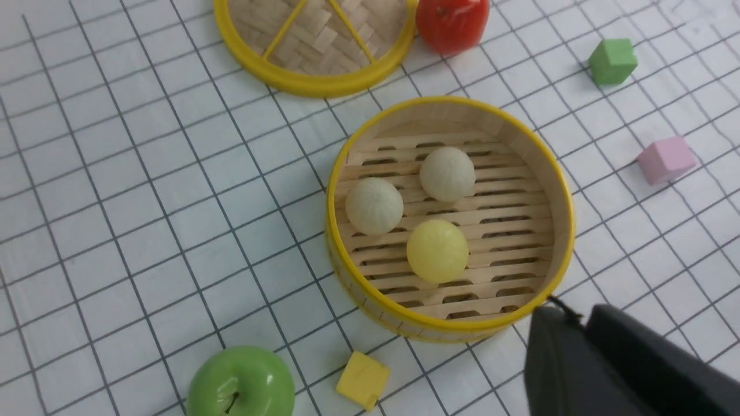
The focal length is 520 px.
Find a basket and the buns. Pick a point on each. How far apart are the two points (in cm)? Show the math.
Basket: at (564, 190), depth ≈ 47.2 cm
Buns: at (374, 205), depth ≈ 44.7 cm
Gap across the image ≈ 17.2 cm
Depth gap = 47.2 − 44.7 = 2.5 cm
Distance = √(gap across the image² + depth gap²) = √(17.2² + 2.5²) = 17.4 cm
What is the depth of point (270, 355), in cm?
40.5
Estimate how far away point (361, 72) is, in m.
0.547
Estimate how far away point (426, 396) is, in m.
0.456
